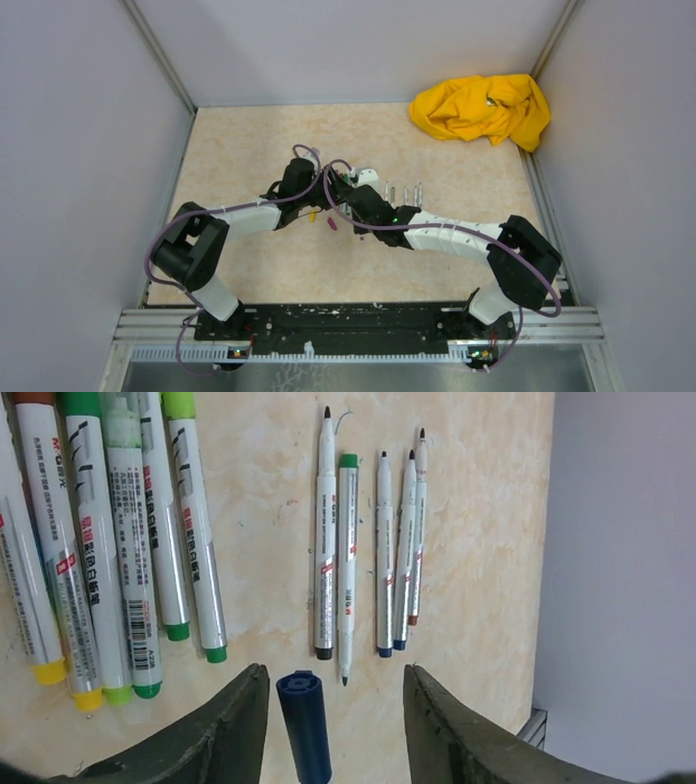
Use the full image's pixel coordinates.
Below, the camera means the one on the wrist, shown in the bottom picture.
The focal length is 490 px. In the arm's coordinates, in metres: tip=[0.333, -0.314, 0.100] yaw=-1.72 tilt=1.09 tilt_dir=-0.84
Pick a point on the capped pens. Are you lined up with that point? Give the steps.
Capped pens: pixel (105, 527)
Where the gripper would land if it went straight down: (175, 644)
Gap right in the picture ≈ -0.034 m
Gap up in the picture ≈ 0.045 m
Picture right, in the arm's axes = (cos(yaw), sin(yaw)) = (cos(-1.72), sin(-1.72)) = (-0.149, -0.989)
Picture up, in the arm's axes = (-sin(yaw), cos(yaw)) = (0.989, -0.149)
Move = gap right * picture right + gap up * picture up = -0.034 * (-0.149, -0.989) + 0.045 * (0.989, -0.149) = (0.050, 0.027) m
New position = tip + move = (0.333, -0.314) + (0.050, 0.027) = (0.383, -0.287) m
Length of the move = sqrt(0.050^2 + 0.027^2) = 0.057 m
Lined up (within 0.02 m)? 0.057 >= 0.02, so no
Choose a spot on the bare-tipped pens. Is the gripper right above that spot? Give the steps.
Bare-tipped pens: pixel (378, 547)
Where the gripper would land if it went straight down: (175, 644)
Gap right in the picture ≈ 0.145 m
Gap up in the picture ≈ 0.042 m
Picture right, in the arm's axes = (cos(yaw), sin(yaw)) = (cos(-1.72), sin(-1.72)) = (-0.149, -0.989)
Picture up, in the arm's axes = (-sin(yaw), cos(yaw)) = (0.989, -0.149)
Move = gap right * picture right + gap up * picture up = 0.145 * (-0.149, -0.989) + 0.042 * (0.989, -0.149) = (0.020, -0.150) m
New position = tip + move = (0.333, -0.314) + (0.020, -0.150) = (0.353, -0.464) m
Length of the move = sqrt(0.020^2 + (-0.150)^2) = 0.151 m
Lined up (within 0.02 m)? 0.151 >= 0.02, so no
